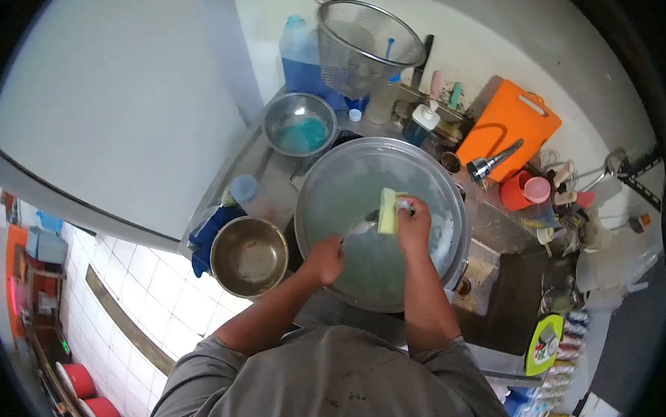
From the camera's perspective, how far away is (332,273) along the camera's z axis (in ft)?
1.45

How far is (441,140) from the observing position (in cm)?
68.1

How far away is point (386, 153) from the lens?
2.199ft

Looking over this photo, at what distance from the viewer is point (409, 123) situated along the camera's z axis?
0.67 metres

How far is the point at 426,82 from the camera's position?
575mm

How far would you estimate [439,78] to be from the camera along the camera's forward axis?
0.53 m

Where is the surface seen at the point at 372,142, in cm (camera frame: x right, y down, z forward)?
(11.7, -19.5, 65.3)

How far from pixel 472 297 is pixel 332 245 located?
0.81m

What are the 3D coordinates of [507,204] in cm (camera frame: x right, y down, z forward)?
(61.5, -2.0, 63.6)

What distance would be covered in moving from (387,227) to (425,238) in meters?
0.09

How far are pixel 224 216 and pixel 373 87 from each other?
22.20 inches

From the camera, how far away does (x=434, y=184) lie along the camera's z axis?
648 mm

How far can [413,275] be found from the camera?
1.377ft

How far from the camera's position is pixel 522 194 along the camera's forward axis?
0.55 m

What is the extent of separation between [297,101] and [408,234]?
0.47 meters

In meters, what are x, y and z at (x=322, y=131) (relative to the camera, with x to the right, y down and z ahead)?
(-0.031, -0.231, 0.667)

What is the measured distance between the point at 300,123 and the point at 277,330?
22.71 inches

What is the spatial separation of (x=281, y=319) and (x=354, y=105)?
65.2 cm
